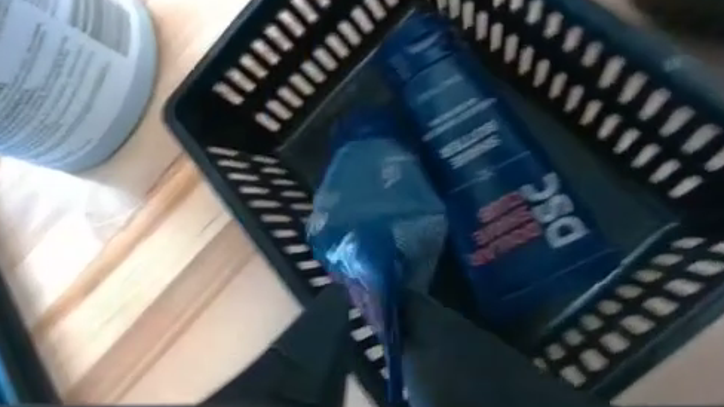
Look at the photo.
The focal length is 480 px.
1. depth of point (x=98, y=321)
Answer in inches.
It's roughly 9.1 in from the lens.
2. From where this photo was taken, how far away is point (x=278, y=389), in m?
Roughly 0.060 m.
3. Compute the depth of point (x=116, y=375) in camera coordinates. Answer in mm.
I'd estimate 222 mm.
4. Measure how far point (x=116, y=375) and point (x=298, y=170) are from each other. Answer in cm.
Looks like 13.6 cm.
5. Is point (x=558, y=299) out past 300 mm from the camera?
No
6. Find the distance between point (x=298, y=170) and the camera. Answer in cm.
Point (x=298, y=170) sits about 20.1 cm away.
